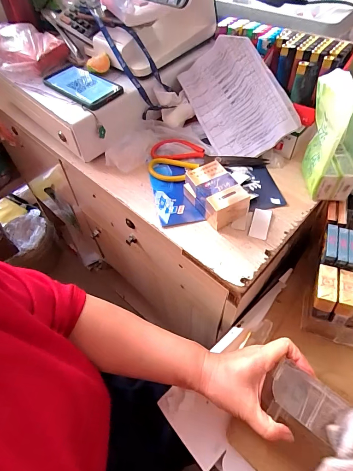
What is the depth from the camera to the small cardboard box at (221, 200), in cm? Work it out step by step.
Edges: (195, 168), (236, 220)
Real size across the line of sight ≈ 9.9 cm
Apparent size = √((236 − 195)² + (220 − 168)²) = 66 px
Focal length ≈ 300 px
Depth = focal length × real size ÷ apparent size = 300 × 9.9 ÷ 66 = 45.0 cm
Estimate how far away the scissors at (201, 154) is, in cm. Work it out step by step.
Edges: (150, 155), (268, 163)
Real size across the line of sight ≈ 20.9 cm
Apparent size = √((268 − 150)² + (163 − 155)²) = 118 px
Depth = focal length × real size ÷ apparent size = 300 × 20.9 ÷ 118 = 53.1 cm
